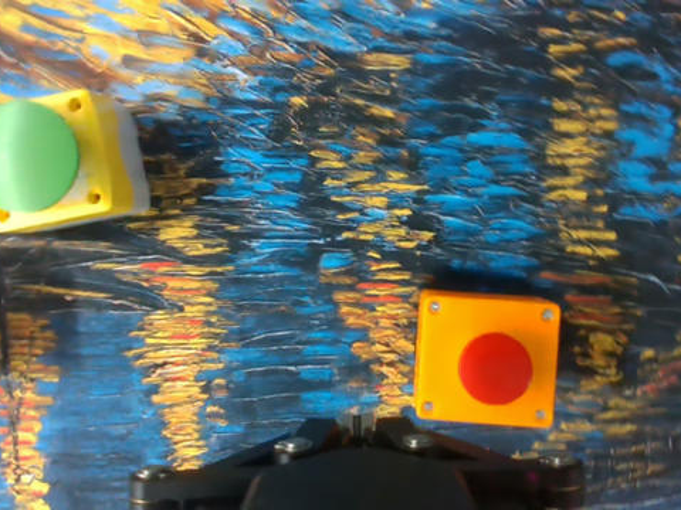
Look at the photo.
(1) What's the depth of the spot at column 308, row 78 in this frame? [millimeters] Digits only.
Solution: 423
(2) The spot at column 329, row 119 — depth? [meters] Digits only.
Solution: 0.424
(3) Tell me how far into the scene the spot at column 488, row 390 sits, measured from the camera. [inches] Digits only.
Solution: 13.5
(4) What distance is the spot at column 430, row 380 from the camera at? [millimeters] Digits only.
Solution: 366
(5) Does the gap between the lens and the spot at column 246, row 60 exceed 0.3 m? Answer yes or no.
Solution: Yes.
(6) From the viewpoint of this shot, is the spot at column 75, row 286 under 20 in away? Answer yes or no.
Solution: Yes.
